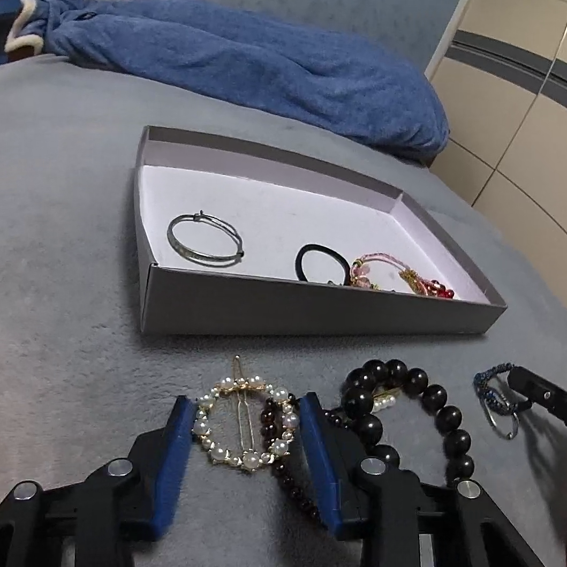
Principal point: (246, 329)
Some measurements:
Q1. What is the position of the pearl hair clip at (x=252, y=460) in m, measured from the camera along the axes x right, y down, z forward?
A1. 0.002, 0.048, 0.111

